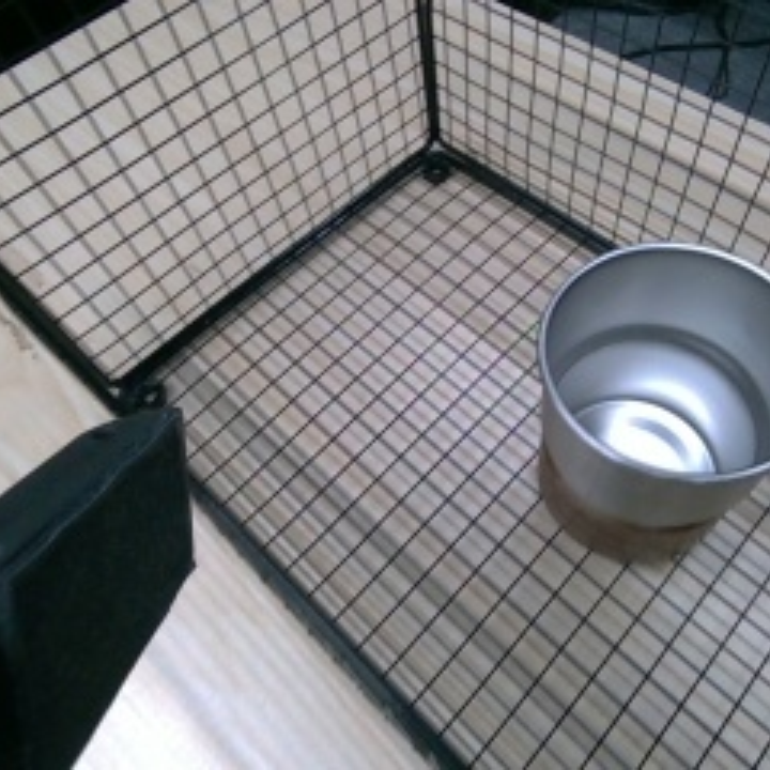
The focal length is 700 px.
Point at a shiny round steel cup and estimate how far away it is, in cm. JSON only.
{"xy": [681, 344], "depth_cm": 24.3}
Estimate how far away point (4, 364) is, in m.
0.319
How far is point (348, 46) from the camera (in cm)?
42.3
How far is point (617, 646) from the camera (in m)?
0.238
